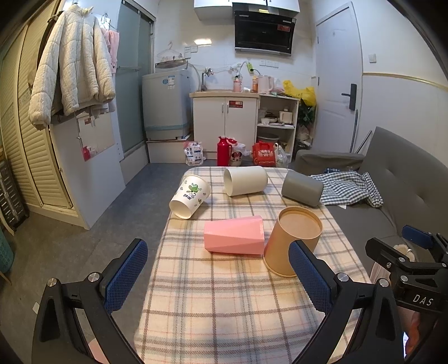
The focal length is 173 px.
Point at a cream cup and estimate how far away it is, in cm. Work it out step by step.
Position in the image: (245, 181)
Endpoints: (223, 182), (268, 180)
Size in the image = √((268 − 223)² + (182 − 180)²) = 45 px
Actual size ≈ 11.8 cm
Distance from the camera = focal length × actual size / size in the image = 173 × 11.8 / 45 = 45.4 cm
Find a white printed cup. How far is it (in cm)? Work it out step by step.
Position in the image: (190, 196)
Endpoints: (179, 217), (201, 177)
Size in the image = √((201 − 179)² + (217 − 177)²) = 46 px
Actual size ≈ 10.3 cm
Distance from the camera = focal length × actual size / size in the image = 173 × 10.3 / 46 = 38.7 cm
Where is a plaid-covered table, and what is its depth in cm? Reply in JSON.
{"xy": [224, 294], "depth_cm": 22.5}
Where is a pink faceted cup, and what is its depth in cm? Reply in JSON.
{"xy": [233, 239], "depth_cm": 26.2}
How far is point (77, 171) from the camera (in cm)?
85.7
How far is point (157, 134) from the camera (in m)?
1.832
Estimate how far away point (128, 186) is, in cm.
152.1
